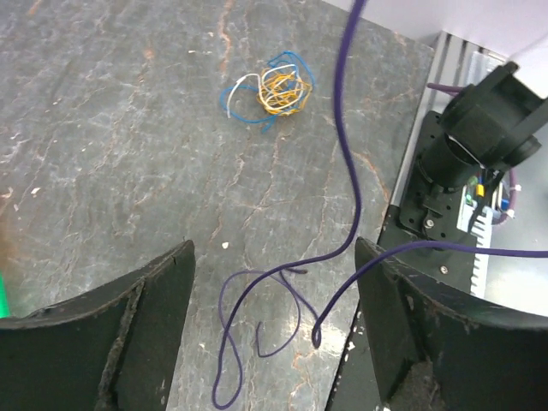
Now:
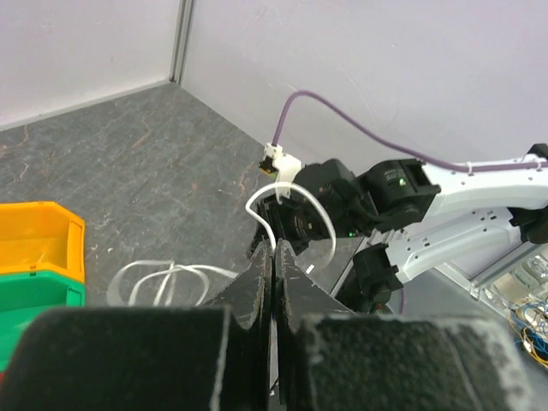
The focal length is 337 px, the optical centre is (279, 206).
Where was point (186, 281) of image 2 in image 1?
[173, 208]
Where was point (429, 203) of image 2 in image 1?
moved
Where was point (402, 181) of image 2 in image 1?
moved
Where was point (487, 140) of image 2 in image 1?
out of view
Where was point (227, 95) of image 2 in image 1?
out of view
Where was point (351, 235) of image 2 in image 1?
moved
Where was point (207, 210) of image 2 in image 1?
[179, 87]
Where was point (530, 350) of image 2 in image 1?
out of view
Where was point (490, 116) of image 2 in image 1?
out of view
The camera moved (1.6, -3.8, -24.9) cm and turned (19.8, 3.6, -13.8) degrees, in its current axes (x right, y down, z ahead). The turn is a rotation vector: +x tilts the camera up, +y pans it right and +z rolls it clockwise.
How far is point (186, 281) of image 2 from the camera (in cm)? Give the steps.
Match in image 1: (173, 208)
Lens distortion: small
With the camera's turn undone = (173, 208) rotated by (-19.8, -3.6, 13.8) degrees = (131, 299)
Shift in x = 131 - 186 = -55 px
Pixels from centre = 131 - 279 = -148 px
Depth = (focal length * move right - pixels from centre * move ahead) / shift = (337 * 1.6 - (-148) * (-24.9)) / (-55) = (539.2 - 3685.2) / (-55) = -3146 / (-55) = 57.2 cm
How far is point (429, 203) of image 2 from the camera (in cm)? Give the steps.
Match in image 1: it moved, so can't triangulate
Estimated depth: about 40.0 cm
